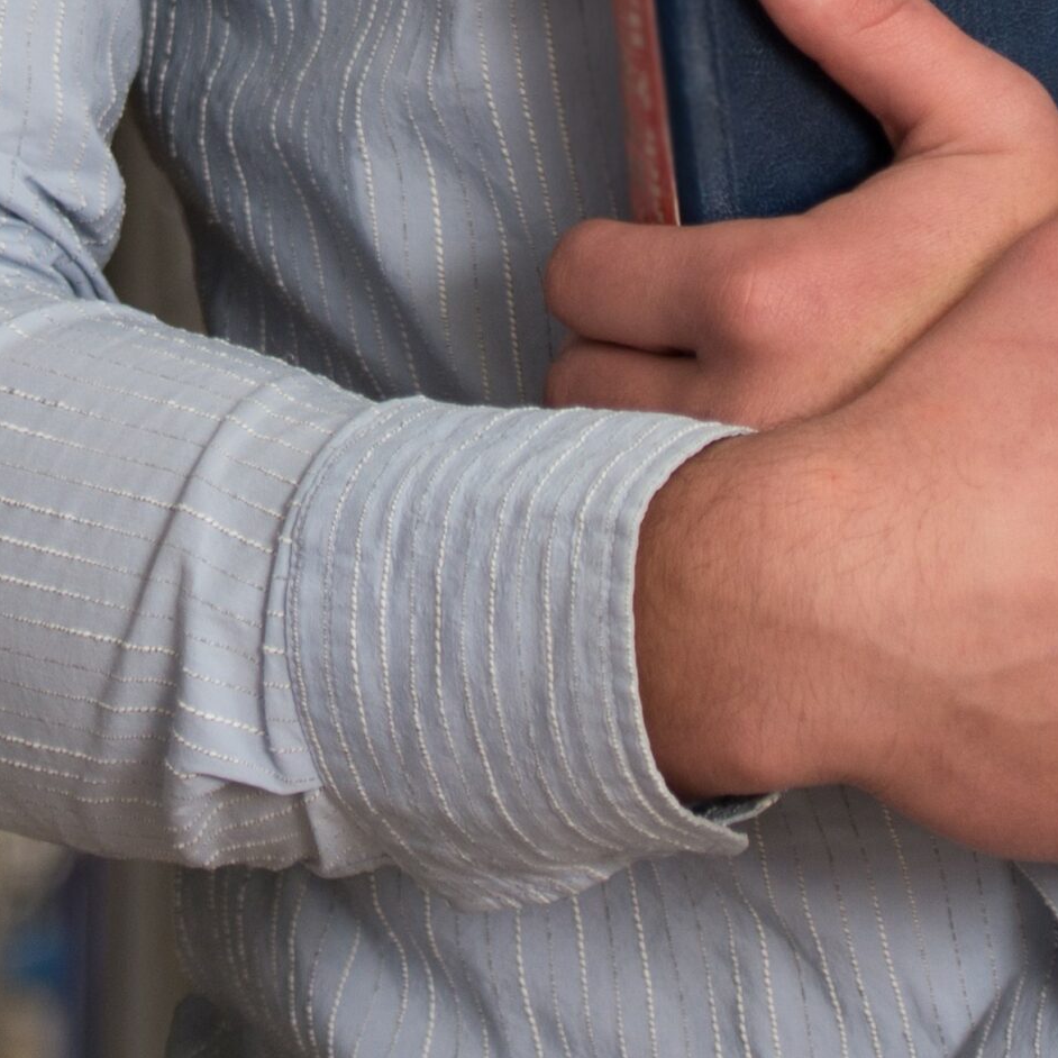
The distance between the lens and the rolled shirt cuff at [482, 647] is 90.9 cm.
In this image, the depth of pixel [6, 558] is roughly 94.3 cm.
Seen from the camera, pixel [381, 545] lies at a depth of 92.0 cm.
